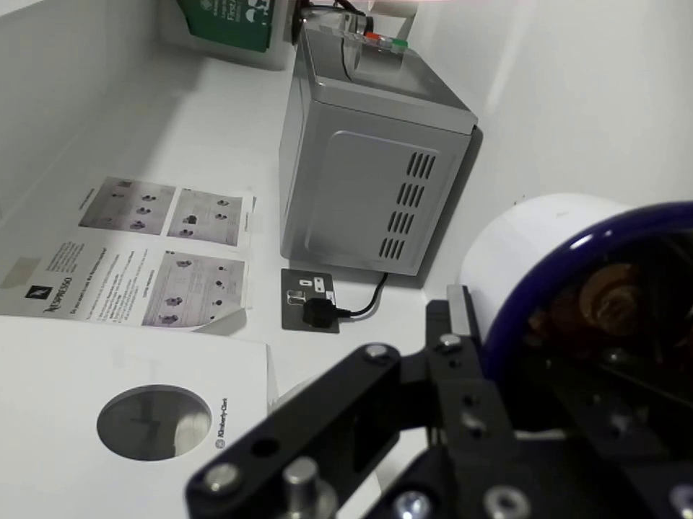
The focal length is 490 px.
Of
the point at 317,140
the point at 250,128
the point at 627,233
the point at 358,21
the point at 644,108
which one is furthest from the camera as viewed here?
the point at 358,21

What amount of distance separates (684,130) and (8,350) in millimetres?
581

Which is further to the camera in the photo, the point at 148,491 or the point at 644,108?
the point at 644,108

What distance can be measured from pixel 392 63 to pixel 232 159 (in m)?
0.427

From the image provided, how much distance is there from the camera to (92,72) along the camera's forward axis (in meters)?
1.061

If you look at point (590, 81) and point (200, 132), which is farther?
point (200, 132)

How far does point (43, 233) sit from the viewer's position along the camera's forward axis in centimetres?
75.8

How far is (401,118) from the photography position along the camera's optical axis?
0.680 meters

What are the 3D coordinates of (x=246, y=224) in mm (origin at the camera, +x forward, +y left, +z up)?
(907, 180, 64)

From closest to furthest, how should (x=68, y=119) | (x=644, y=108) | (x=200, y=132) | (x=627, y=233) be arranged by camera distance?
(x=627, y=233), (x=644, y=108), (x=68, y=119), (x=200, y=132)

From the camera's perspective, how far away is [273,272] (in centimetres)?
81.3

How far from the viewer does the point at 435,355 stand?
125mm

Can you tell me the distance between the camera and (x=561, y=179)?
20.64 inches

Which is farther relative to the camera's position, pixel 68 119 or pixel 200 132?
pixel 200 132

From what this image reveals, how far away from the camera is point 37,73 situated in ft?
2.608

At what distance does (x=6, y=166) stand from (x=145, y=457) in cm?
56.7

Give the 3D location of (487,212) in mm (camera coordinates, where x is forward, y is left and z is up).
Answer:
(673, -196, 65)

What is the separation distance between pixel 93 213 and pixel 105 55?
509 mm

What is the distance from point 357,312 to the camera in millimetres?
764

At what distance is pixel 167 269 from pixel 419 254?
0.395m

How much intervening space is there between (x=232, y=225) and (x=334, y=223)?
22.6cm

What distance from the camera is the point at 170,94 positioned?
1.332 meters

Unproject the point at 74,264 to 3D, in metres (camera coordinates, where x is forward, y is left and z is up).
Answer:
(0.717, 0.382, -0.007)
